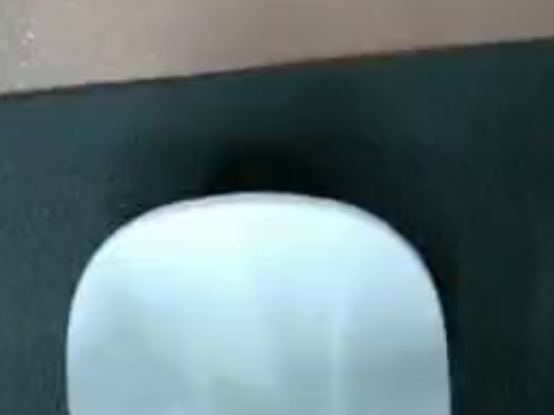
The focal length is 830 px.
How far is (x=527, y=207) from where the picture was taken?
0.439ft

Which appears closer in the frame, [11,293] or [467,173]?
[467,173]

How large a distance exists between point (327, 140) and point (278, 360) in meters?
0.035

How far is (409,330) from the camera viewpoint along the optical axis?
0.405 feet

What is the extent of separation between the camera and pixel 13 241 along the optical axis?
0.148m

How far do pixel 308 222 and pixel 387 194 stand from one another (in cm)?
2.2

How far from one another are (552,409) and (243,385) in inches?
2.34

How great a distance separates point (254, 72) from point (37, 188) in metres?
0.043

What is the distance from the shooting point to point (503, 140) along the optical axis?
0.426 feet

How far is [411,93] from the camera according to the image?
0.129 meters

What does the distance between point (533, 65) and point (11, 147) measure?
0.086 m

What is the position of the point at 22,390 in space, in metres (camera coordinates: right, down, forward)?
(-0.048, 0.034, 0.161)

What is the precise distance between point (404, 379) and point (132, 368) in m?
0.042

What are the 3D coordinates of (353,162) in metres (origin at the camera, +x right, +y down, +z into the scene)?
(0.012, -0.007, 0.134)

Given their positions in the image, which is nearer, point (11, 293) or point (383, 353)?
point (383, 353)

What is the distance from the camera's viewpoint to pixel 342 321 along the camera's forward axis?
0.405ft

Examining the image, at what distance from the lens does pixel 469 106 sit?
0.128 meters

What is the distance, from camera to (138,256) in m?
0.125

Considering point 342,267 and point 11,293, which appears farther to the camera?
point 11,293

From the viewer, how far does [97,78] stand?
0.134 m

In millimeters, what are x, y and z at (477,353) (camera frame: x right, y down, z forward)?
(36, 26, 146)
